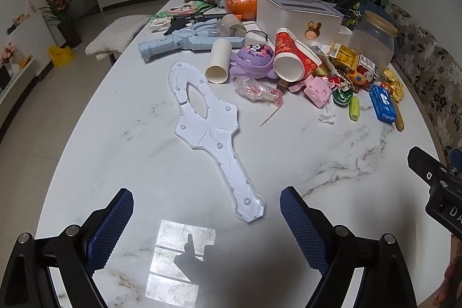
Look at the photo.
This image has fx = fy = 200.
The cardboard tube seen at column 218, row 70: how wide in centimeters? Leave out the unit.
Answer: 3.5
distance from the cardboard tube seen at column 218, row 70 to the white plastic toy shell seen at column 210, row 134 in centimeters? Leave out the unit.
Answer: 11.4
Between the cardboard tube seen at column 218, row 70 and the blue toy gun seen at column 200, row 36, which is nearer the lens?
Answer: cardboard tube
